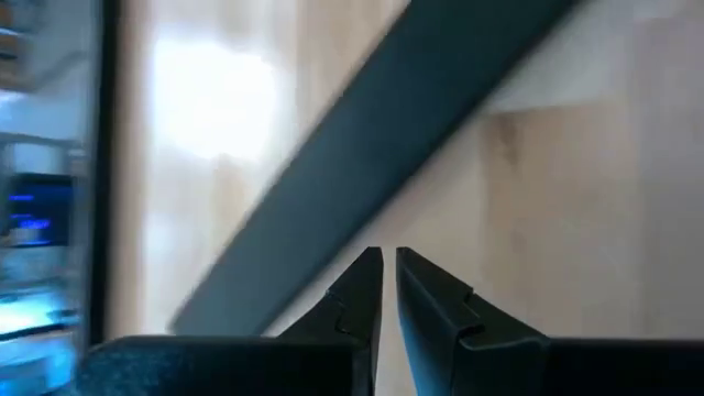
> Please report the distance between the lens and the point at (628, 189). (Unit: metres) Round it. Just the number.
0.10
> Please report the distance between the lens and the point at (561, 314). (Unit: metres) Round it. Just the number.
0.11
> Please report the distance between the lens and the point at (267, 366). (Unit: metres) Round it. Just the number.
0.03
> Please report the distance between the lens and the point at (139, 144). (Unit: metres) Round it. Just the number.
0.29
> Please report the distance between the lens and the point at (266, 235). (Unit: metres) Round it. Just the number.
0.19
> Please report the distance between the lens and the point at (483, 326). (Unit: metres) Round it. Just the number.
0.06
